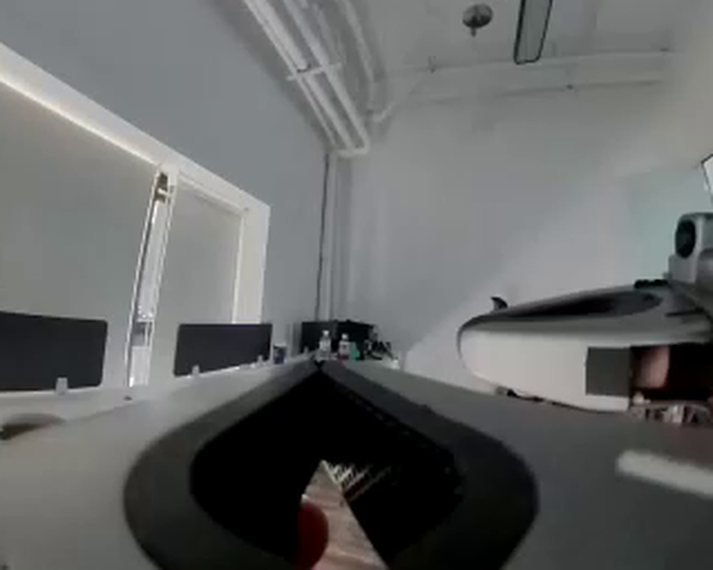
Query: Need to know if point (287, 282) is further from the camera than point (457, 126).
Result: no
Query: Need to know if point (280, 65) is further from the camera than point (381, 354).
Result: no
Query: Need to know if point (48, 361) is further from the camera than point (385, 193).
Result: no
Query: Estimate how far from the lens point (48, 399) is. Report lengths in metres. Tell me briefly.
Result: It's about 0.80 metres away.
